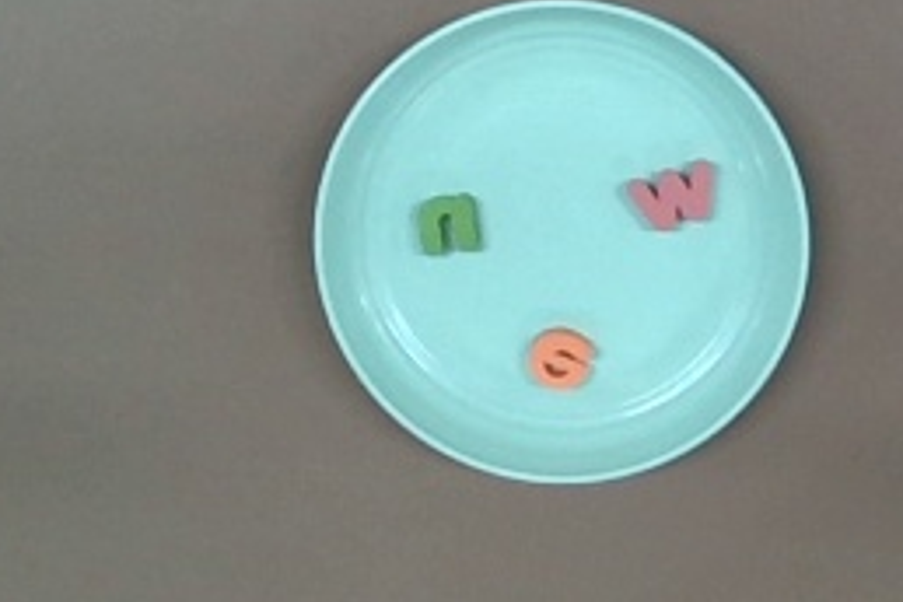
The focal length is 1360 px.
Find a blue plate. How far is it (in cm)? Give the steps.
Location: (565, 211)
Endpoints: (316, 241), (806, 241)
Size in the image = 806 - 316 = 490 px
Real size: about 19.8 cm
Depth = focal length * real size / size in the image = 1360 * 19.8 / 490 = 55.0 cm
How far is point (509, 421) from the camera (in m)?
0.571
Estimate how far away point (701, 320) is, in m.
0.566
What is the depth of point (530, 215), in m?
0.561
